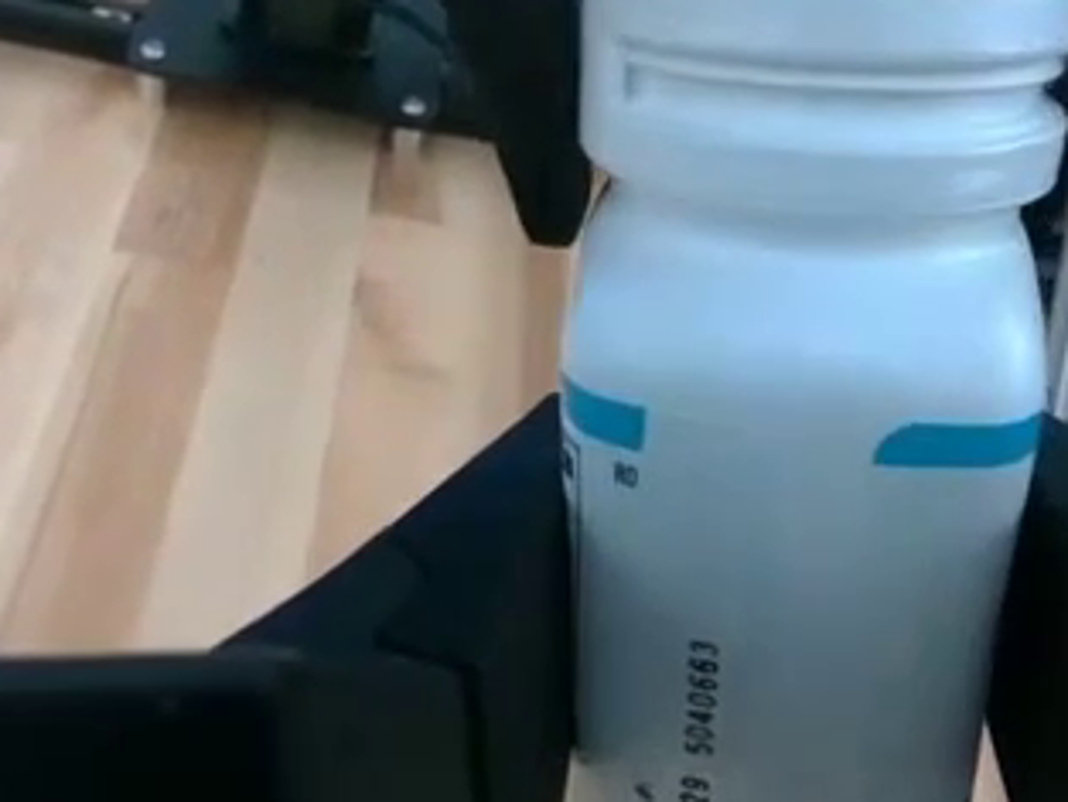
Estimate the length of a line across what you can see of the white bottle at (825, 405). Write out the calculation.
True size ≈ 3.4 cm
Endpoints: (562, 389), (1043, 419)
Size in the image = √((1043 - 562)² + (419 - 389)²) = 482 px
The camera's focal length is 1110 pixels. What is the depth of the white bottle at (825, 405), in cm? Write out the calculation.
Distance from the camera = focal length · true size / size in the image = 1110 · 3.4 / 482 = 7.8 cm
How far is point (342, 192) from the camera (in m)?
0.461
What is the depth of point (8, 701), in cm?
3.6
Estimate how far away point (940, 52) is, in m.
0.069
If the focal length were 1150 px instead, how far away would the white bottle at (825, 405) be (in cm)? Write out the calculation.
Distance from the camera = focal length · true size / size in the image = 1150 · 3.4 / 482 = 8.1 cm
